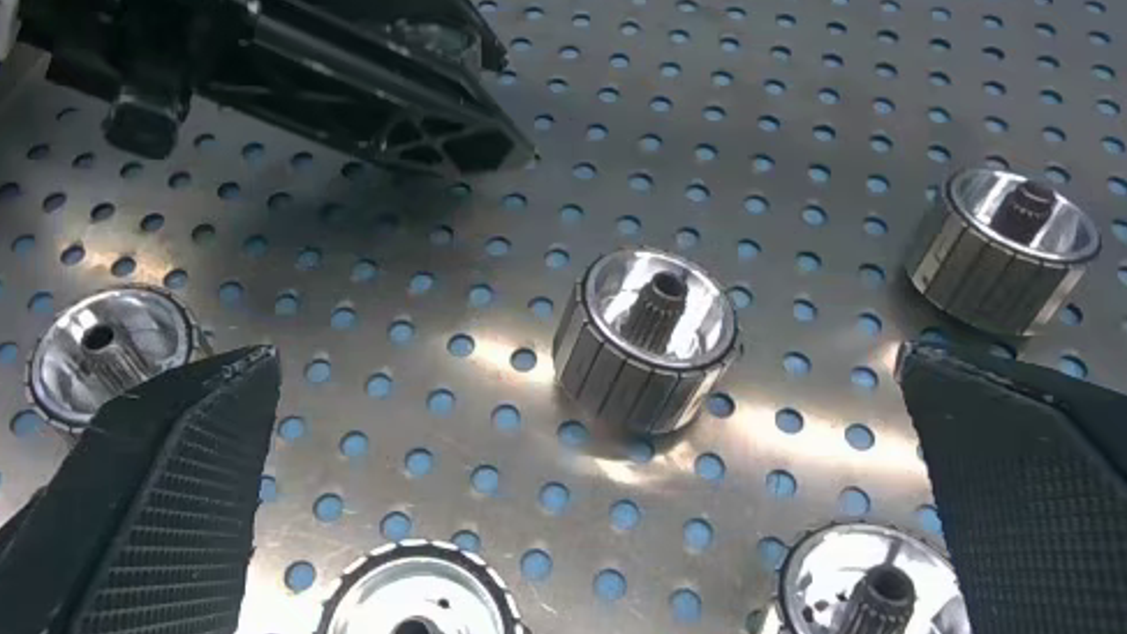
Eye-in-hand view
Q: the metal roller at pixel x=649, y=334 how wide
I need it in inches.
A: 1.4
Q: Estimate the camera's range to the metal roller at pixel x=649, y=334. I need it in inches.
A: 7.7
